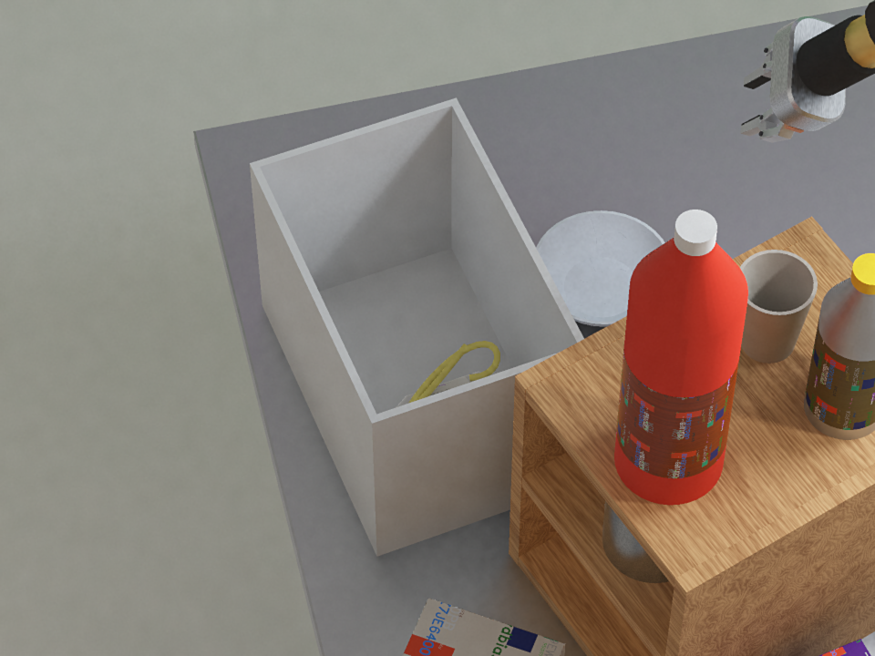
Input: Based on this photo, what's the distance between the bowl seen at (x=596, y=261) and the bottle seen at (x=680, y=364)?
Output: 0.66 metres
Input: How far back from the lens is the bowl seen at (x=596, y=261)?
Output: 2.79 metres
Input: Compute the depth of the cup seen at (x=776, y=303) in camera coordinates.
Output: 2.39 metres
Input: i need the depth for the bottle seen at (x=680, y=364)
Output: 2.14 metres
